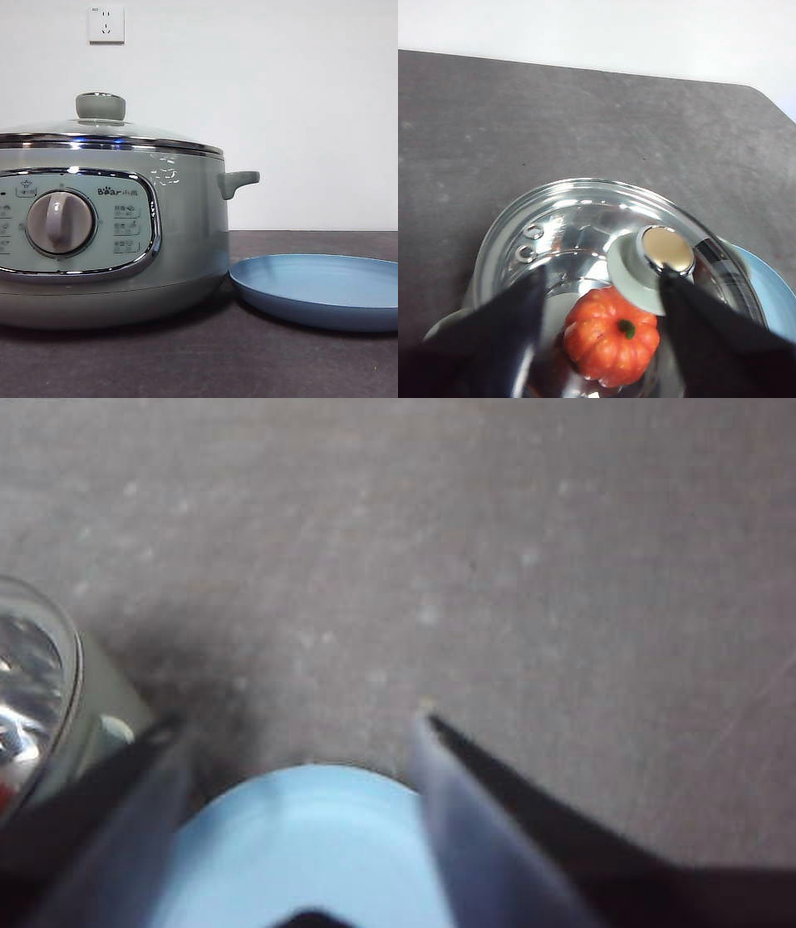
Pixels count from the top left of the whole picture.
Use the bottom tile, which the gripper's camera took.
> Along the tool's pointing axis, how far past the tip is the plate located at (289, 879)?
Approximately 20.6 centimetres
